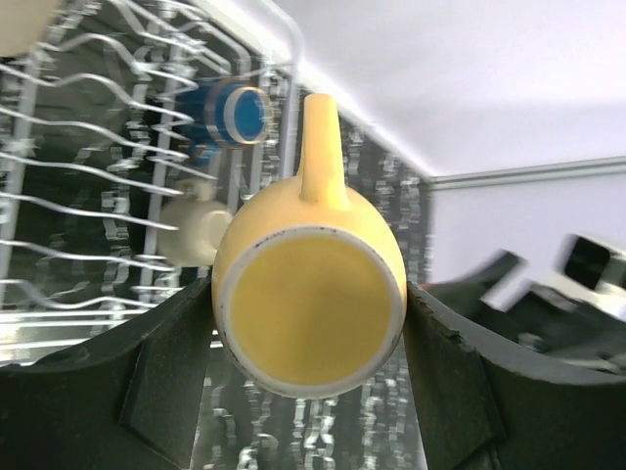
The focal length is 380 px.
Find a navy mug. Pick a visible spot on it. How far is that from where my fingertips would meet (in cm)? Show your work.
Where the fingertips would meet: pixel (309, 288), depth ≈ 14.9 cm
Navy mug: pixel (231, 113), depth ≈ 32.7 cm
Ahead = object depth − fingertip depth = 32.7 − 14.9 = 17.8 cm
Right of the fingertips ≈ -7.0 cm
Down from the fingertips ≈ -12.7 cm
Total distance = √(ahead² + right² + down²) = √(17.8² + (-7.0)² + (-12.7)²) = 23.0 cm
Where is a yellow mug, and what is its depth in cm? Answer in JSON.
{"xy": [309, 279], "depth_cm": 11.3}
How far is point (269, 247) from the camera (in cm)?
10.8
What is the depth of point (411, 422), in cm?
85.3
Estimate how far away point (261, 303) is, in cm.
11.4
